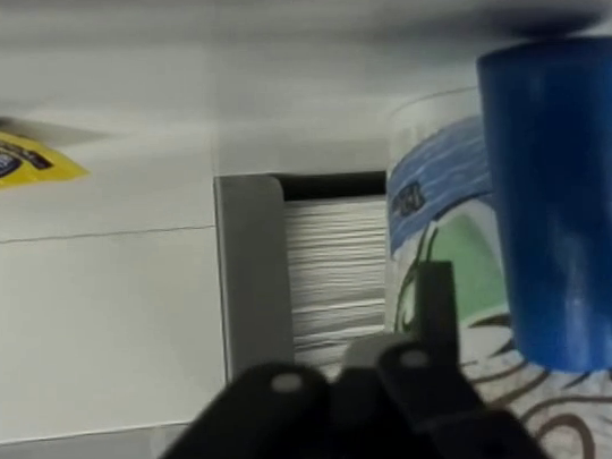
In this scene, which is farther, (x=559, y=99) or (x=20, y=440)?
(x=20, y=440)

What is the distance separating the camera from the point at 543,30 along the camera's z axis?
15.6cm

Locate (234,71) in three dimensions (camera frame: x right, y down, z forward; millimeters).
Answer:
(-14, -33, 174)

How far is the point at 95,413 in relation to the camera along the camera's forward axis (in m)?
0.435

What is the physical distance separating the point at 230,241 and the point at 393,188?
0.101 metres

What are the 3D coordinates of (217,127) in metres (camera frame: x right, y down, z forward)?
(-0.023, -0.027, 0.225)

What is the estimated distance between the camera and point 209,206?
0.372 meters

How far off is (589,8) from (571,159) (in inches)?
1.10

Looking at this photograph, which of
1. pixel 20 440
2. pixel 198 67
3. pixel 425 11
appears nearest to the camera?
pixel 425 11

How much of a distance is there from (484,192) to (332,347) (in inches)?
4.95

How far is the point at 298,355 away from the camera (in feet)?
0.987

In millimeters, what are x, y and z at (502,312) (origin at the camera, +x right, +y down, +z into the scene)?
(44, 19, 183)

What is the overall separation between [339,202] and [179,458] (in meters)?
0.204

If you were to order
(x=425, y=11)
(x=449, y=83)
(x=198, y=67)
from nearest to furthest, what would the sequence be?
(x=425, y=11) → (x=198, y=67) → (x=449, y=83)

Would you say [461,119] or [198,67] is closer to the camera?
[198,67]

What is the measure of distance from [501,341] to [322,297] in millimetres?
124

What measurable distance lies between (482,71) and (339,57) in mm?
30

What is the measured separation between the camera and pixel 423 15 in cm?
14.4

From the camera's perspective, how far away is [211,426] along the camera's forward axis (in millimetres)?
111

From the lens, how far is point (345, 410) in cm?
12.1

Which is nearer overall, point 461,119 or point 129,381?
point 461,119

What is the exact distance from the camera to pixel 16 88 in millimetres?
177

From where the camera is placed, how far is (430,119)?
0.203 metres
